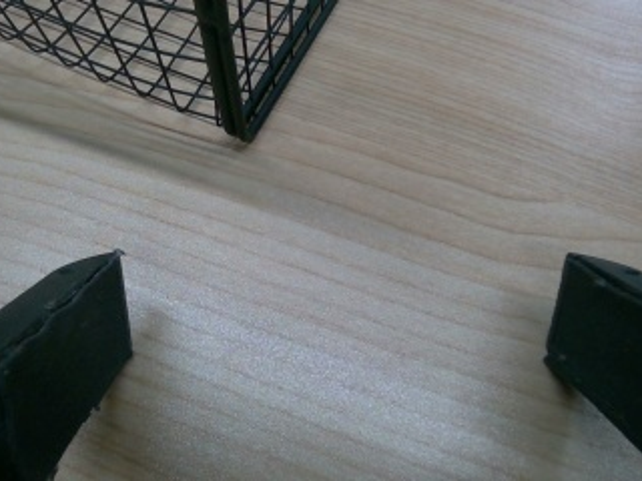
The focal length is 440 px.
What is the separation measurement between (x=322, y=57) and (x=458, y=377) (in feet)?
0.333

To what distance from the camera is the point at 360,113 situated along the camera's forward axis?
0.128 metres

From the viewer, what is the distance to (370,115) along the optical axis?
0.417 ft

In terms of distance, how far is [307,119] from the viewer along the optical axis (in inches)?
4.96

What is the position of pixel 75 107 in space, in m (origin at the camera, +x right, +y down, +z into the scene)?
(-0.073, -0.040, 0.125)

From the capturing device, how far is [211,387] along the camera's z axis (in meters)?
0.092

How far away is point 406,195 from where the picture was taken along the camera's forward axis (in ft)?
0.379

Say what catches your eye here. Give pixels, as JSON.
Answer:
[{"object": "basket", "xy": [237, 69]}]

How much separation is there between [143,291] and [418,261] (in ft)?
0.217

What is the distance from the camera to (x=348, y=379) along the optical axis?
94mm

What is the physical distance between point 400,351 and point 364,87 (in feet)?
0.260

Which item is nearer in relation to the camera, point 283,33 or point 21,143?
point 21,143

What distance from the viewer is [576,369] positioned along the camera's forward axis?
0.080 meters

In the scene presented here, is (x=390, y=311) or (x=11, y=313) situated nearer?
(x=11, y=313)

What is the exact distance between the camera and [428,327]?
10.0 cm

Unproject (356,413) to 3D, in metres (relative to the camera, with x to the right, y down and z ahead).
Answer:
(0.007, 0.036, 0.091)

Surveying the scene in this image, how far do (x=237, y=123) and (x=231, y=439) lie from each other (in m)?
0.074

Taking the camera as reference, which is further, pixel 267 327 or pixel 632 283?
pixel 267 327
